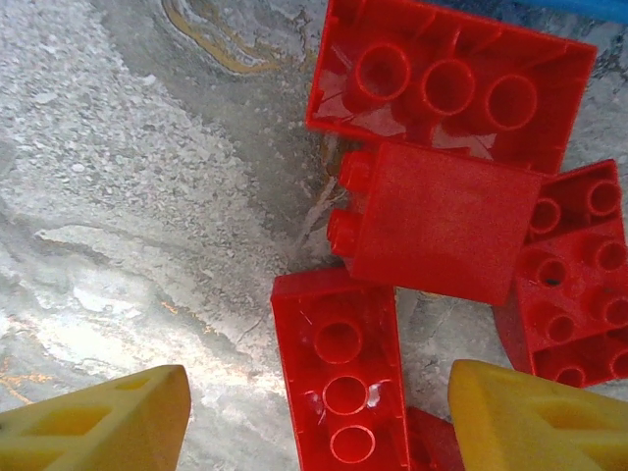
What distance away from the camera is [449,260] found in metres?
0.089

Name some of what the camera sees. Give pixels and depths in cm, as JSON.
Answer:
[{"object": "desk", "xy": [148, 147], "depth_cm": 11.1}]

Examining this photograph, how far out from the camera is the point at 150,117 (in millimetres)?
109

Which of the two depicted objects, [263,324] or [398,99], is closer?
[398,99]

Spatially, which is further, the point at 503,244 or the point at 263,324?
the point at 263,324

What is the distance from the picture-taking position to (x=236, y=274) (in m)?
0.119

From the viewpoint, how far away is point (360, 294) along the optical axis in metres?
0.101

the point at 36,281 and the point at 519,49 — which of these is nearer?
the point at 519,49

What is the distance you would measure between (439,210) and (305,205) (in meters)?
0.043

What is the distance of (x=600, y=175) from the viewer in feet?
0.326

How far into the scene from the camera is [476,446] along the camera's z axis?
0.079 meters

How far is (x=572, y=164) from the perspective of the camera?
11.7cm

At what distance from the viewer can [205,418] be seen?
0.421 ft

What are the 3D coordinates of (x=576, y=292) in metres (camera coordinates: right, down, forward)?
(0.071, 0.016, 0.103)

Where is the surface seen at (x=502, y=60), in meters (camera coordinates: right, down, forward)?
(0.046, -0.044, 0.094)

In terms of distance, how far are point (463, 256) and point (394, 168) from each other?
0.086ft

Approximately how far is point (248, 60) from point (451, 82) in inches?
2.18

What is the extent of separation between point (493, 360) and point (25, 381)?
0.155m
